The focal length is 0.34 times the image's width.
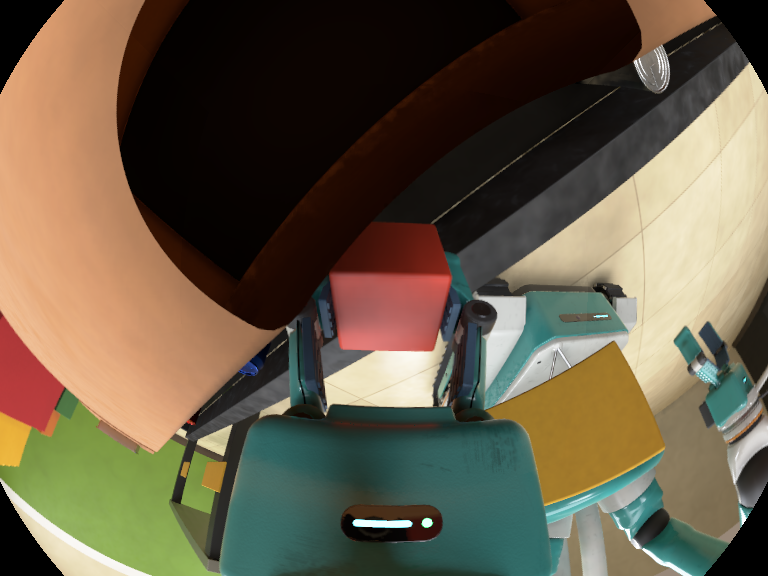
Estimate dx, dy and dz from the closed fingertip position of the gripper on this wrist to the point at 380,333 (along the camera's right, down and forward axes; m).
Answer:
(-0.004, 0.025, -0.014)

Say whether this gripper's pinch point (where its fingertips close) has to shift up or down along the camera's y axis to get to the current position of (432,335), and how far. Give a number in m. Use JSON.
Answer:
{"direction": "down", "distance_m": 0.026}

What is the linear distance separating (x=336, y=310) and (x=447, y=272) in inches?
2.00

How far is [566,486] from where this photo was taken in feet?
0.290

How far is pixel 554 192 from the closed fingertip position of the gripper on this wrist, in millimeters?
214

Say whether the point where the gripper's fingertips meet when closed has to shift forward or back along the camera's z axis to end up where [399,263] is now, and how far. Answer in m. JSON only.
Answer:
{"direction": "back", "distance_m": 0.029}

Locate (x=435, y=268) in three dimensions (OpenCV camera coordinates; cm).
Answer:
(2.1, -0.8, 10.5)

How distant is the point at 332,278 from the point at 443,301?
0.048 metres

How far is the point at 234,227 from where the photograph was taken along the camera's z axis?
1.158ft

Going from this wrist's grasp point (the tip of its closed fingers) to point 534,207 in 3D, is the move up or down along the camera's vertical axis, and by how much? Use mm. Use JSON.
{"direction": "up", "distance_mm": 80}

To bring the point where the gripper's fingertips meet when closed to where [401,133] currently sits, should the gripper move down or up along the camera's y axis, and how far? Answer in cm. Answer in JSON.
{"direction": "up", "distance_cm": 2.6}

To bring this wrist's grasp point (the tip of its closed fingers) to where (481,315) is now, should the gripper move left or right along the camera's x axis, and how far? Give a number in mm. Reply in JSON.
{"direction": "right", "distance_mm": 36}

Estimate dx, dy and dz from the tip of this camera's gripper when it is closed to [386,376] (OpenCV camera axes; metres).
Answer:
(0.006, 0.295, 0.686)

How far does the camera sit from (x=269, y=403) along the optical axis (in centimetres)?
52.1

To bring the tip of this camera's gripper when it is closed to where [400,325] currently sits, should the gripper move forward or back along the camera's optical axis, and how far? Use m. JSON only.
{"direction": "back", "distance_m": 0.017}

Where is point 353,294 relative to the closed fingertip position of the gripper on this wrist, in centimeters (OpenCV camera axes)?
(-1.5, 0.6, -2.9)

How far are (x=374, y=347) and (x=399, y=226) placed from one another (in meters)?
0.064

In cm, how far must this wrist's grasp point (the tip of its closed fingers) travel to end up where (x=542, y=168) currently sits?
24.4

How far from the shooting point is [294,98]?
24.2 cm

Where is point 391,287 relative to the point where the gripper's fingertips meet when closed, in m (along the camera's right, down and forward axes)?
(0.000, 0.003, -0.032)
